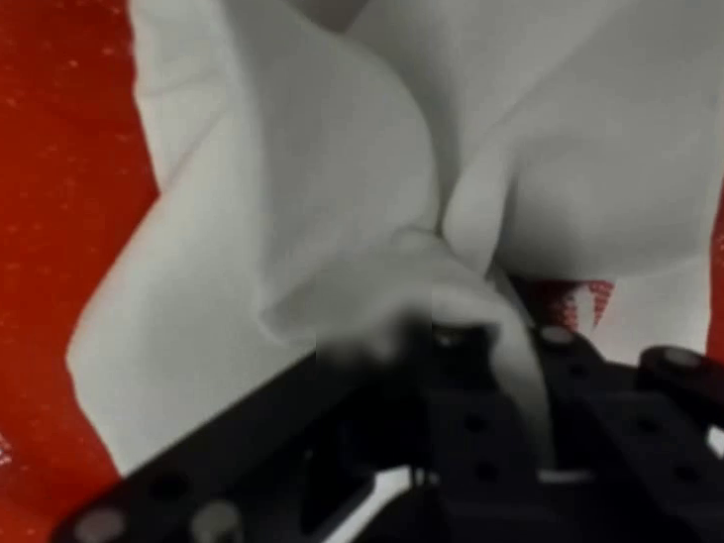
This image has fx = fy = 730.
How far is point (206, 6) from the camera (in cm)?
15.0
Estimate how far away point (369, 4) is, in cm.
16.4
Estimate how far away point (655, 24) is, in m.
0.160
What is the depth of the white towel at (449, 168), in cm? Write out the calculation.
Actual size ≈ 13.3 cm
Edges: (155, 168), (723, 168)
Apparent size = 723 - 155 = 568 px
Distance = focal length * actual size / apparent size = 730 * 13.3 / 568 = 17.1 cm
